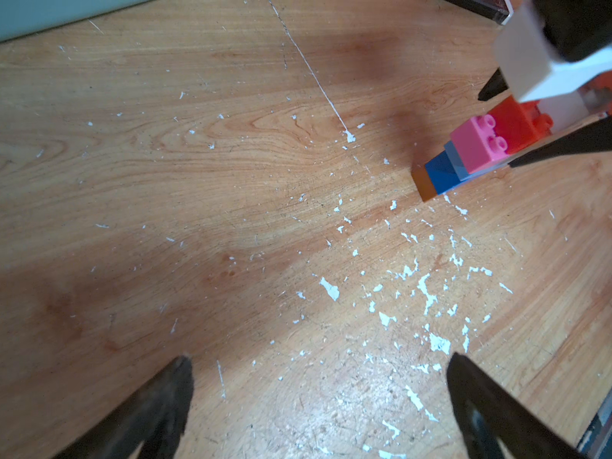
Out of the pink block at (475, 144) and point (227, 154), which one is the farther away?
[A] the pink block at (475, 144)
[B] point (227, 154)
B

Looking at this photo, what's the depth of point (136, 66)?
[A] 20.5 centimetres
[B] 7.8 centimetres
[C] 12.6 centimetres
A

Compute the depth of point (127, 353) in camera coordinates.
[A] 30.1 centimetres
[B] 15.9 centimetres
B

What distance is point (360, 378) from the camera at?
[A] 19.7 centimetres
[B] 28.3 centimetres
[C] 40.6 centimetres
A

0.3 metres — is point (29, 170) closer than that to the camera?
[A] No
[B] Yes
B

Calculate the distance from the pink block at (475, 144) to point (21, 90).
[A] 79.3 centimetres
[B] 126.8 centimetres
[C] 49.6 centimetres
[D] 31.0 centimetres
D

